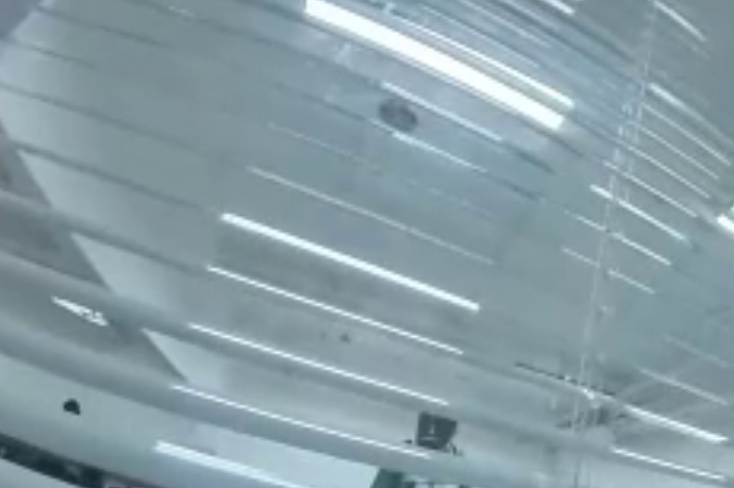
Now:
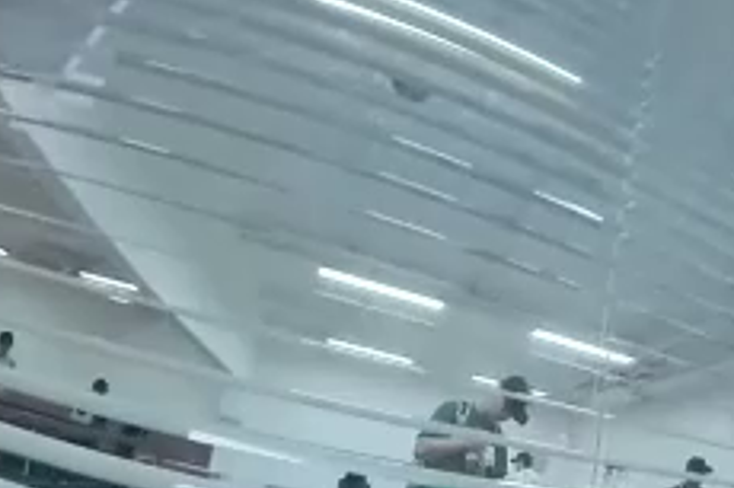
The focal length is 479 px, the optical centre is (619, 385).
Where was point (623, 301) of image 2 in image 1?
[612, 334]
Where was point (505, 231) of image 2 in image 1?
[492, 256]
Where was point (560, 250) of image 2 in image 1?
[550, 278]
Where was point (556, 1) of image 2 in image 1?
[550, 27]
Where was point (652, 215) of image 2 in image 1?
[648, 244]
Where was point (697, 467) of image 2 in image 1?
out of view
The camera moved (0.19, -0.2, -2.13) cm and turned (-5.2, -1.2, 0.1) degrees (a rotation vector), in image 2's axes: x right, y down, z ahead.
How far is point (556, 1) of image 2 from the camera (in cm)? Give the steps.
Match in image 1: (550, 27)
Lens distortion: too large to triangulate
Estimated depth ≈ 28.8 cm
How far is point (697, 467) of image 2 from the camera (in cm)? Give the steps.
Match in image 1: out of view, so can't triangulate
Estimated depth ≈ 27.7 cm
